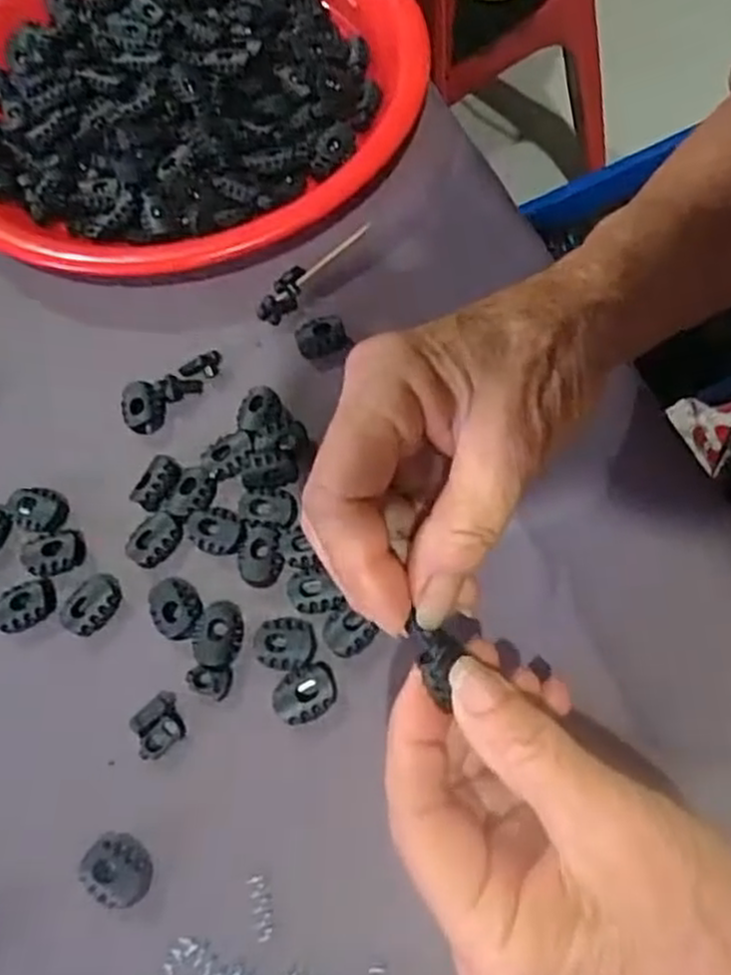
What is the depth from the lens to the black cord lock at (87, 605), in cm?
29.7
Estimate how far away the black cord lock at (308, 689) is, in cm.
27.6
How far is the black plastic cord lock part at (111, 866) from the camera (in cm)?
25.5
